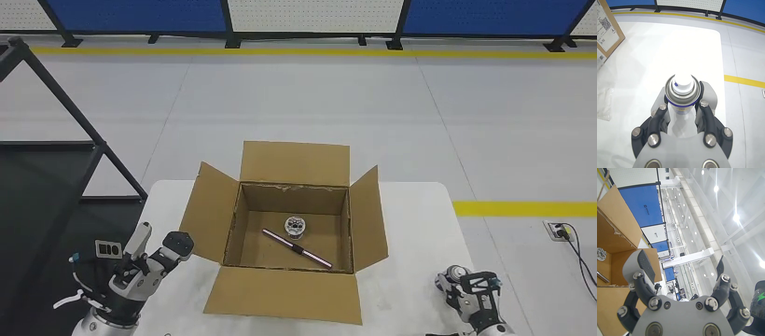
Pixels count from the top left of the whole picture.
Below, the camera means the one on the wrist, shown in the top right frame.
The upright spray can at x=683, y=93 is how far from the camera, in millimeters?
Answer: 78 millimeters
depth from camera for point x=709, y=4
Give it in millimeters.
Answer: 1531 millimeters
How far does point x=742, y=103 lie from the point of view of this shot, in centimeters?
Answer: 79.4 centimeters
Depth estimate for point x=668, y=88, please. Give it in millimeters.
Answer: 88 millimeters
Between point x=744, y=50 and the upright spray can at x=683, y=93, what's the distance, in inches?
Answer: 65.7 inches
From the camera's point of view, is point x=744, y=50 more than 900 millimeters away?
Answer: yep
